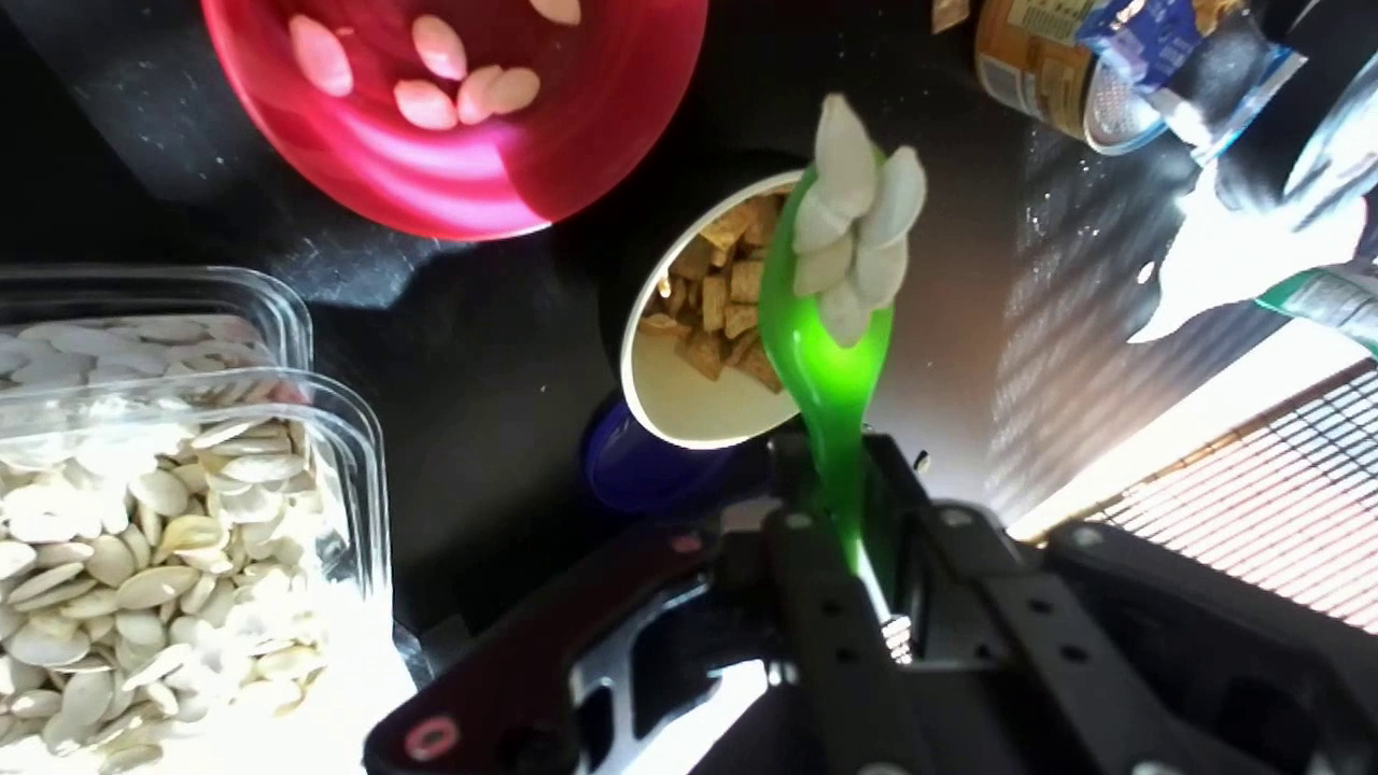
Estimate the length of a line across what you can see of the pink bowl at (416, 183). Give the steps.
Physical size ~ 10.8 cm
Edge pixels: (252, 121), (670, 121)
Apparent size = 670 - 252 = 418 px
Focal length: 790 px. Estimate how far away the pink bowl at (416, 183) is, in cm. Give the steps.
Distance from the camera = focal length * physical size / apparent size = 790 * 10.8 / 418 = 20.4 cm
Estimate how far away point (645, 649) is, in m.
0.11
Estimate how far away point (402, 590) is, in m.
0.37
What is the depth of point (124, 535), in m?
0.24
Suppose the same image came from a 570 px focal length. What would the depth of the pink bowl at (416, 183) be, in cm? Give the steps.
Distance from the camera = focal length * physical size / apparent size = 570 * 10.8 / 418 = 14.7 cm
